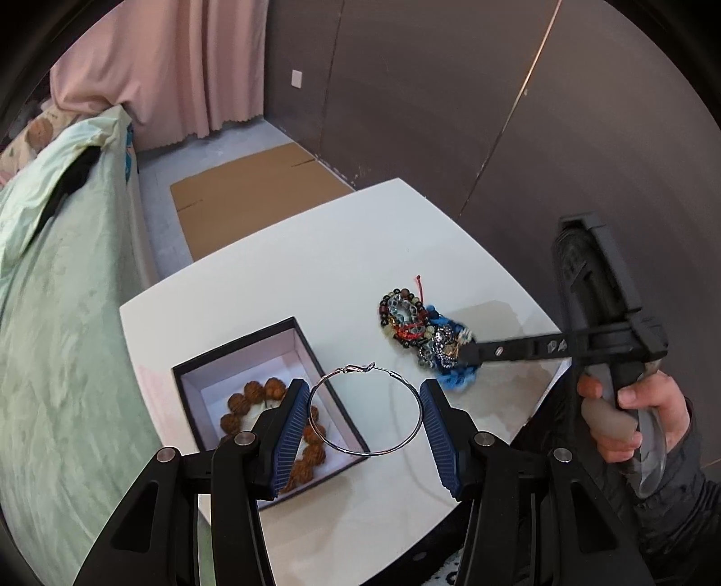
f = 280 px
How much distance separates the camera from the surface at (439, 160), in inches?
27.7
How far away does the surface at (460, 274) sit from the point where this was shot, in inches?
13.0
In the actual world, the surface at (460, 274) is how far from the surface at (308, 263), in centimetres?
18.4
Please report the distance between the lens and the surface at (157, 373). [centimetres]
20.9
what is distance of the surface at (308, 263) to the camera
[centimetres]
30.3
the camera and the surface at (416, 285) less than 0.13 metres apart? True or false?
false
